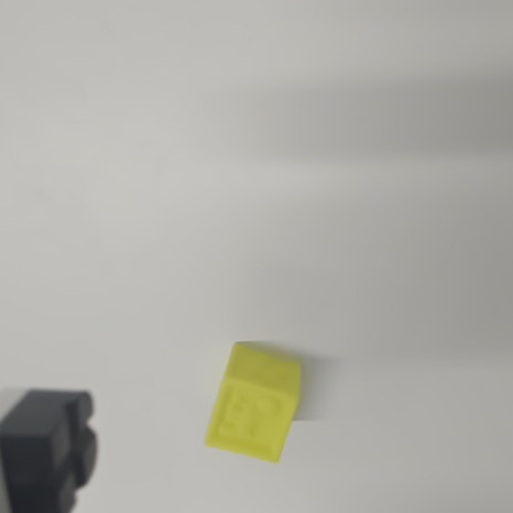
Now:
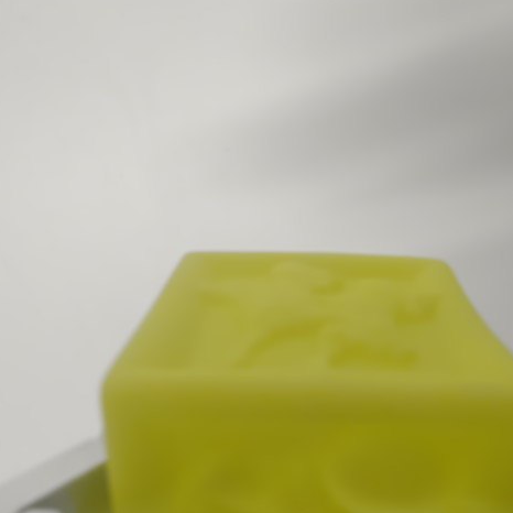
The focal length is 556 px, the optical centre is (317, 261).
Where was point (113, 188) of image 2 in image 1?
[81, 342]
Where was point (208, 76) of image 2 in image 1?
[186, 279]
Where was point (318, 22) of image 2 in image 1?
[285, 264]
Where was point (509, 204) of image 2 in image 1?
[400, 430]
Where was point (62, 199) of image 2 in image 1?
[34, 339]
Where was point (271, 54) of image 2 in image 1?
[241, 276]
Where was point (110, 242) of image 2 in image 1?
[65, 382]
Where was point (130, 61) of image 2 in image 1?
[125, 252]
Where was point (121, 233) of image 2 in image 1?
[77, 377]
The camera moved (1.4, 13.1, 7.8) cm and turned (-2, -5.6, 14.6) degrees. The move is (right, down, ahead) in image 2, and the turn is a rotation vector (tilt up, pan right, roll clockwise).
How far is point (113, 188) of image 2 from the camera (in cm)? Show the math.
Same point in image 1: (81, 342)
Lens distortion: small
Without the rotation = (81, 342) rotated by (2, 5.6, -14.6) degrees = (168, 368)
Shift in y = 368 - 188 = 180 px
Pixels from centre = 368 - 261 = 107 px
Depth = (focal length × move down - pixels from centre × move ahead) / shift = (556 × 13.1 - 107 × 7.8) / 180 = (7283.6 - 834.6) / 180 = 6449 / 180 = 35.8 cm
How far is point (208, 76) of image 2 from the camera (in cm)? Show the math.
Same point in image 1: (186, 279)
Lens distortion: small
Without the rotation = (186, 279) rotated by (2, 5.6, -14.6) degrees = (248, 285)
Shift in y = 285 - 76 = 209 px
Pixels from centre = 285 - 261 = 24 px
Depth = (focal length × move down - pixels from centre × move ahead) / shift = (556 × 13.1 - 24 × 7.8) / 209 = (7283.6 - 187.2) / 209 = 7096.4 / 209 = 34.0 cm
